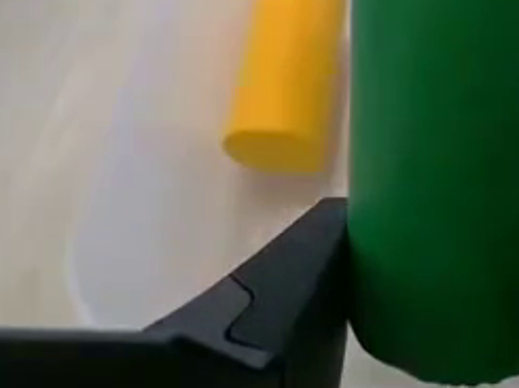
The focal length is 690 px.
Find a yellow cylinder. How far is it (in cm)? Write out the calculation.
Pixel: (276, 140)
Endpoints: (245, 60), (337, 75)
Apparent size = √((337 − 245)² + (75 − 60)²) = 93 px
Real size ≈ 2.8 cm
Distance = focal length × real size ÷ apparent size = 690 × 2.8 ÷ 93 = 20.8 cm
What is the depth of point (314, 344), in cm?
7.1
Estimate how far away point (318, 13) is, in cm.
21.0
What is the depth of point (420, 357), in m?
0.08
